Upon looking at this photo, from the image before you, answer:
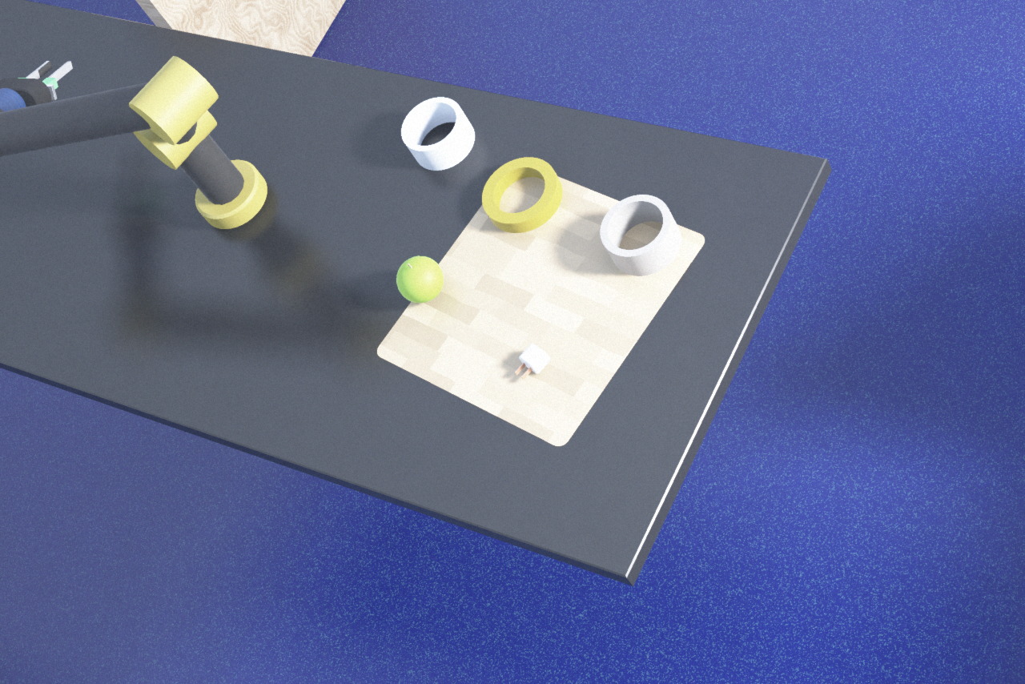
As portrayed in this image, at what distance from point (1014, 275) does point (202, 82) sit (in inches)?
57.30

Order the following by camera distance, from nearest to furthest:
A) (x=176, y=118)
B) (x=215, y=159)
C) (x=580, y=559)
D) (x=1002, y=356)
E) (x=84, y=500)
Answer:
(x=580, y=559) → (x=176, y=118) → (x=215, y=159) → (x=1002, y=356) → (x=84, y=500)

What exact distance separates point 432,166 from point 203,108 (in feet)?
1.17

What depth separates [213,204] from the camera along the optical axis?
2.80 m

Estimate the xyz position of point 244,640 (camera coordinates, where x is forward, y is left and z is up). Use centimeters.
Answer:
(339.6, 47.7, -53.1)

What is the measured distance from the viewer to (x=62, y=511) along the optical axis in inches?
145.78

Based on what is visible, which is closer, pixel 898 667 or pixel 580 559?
pixel 580 559

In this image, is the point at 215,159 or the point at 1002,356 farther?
the point at 1002,356

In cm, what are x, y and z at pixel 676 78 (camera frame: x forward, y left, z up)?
(369.8, -31.7, 51.1)

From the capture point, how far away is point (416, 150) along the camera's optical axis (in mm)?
2694

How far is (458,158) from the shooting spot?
2.71 m

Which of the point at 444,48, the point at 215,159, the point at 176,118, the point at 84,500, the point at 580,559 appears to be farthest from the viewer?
the point at 444,48

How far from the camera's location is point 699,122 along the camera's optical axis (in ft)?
11.88

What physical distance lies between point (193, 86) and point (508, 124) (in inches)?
18.47

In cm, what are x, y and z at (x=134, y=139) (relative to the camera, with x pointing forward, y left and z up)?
(298.6, 59.1, 31.6)

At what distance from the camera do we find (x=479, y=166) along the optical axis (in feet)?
8.85

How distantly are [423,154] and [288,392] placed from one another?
38.8 cm

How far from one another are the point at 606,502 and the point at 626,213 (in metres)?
0.41

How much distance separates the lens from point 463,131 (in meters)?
2.69

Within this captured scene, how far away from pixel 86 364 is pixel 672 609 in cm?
102.9

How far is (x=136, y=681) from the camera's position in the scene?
343.5 cm

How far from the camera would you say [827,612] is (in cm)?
302.3

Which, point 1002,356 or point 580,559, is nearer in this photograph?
point 580,559
